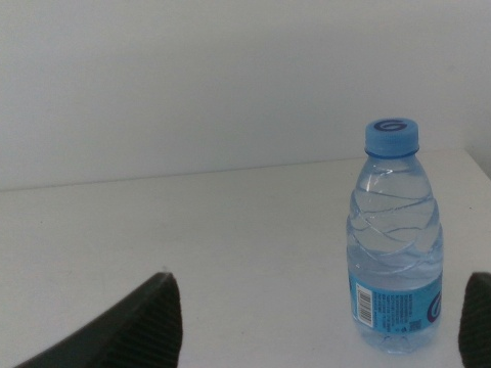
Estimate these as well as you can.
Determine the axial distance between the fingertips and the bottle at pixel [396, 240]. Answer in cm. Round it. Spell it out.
Fifteen centimetres

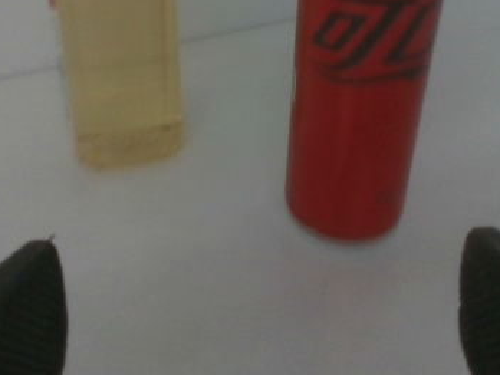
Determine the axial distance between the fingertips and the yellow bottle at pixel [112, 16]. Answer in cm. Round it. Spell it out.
Twenty centimetres

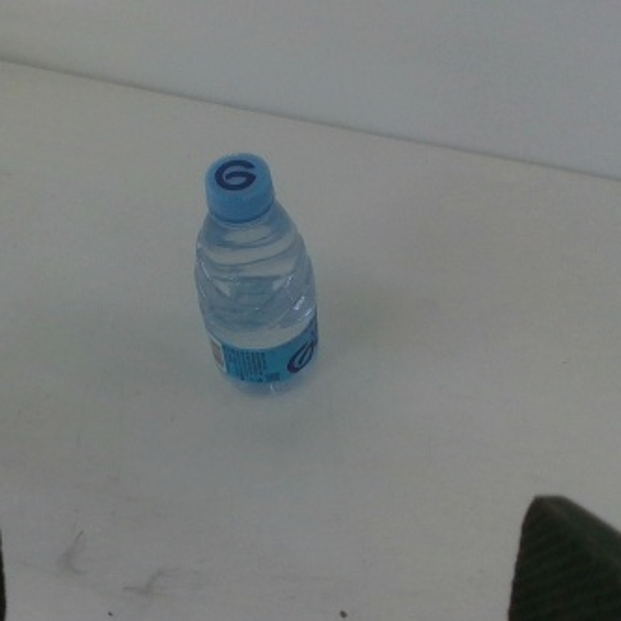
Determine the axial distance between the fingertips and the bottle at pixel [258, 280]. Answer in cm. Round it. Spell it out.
Twenty-nine centimetres

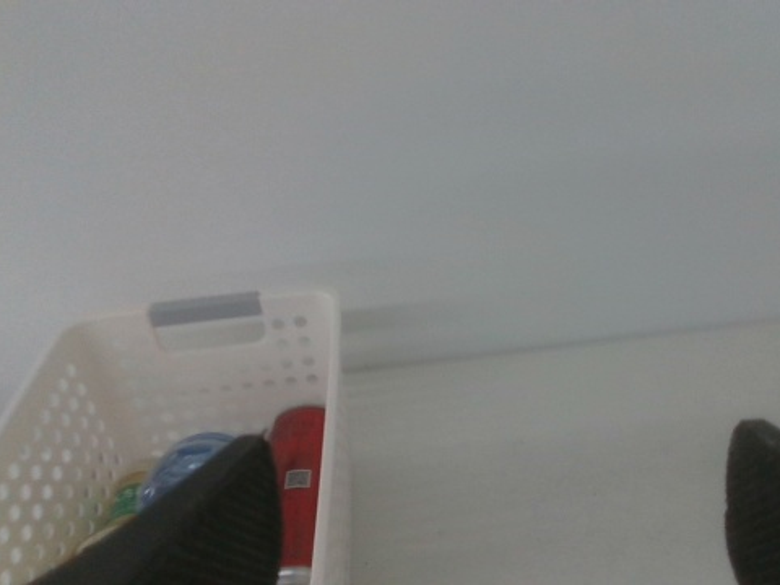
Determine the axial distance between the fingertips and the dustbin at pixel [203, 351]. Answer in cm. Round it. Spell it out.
Thirty-five centimetres

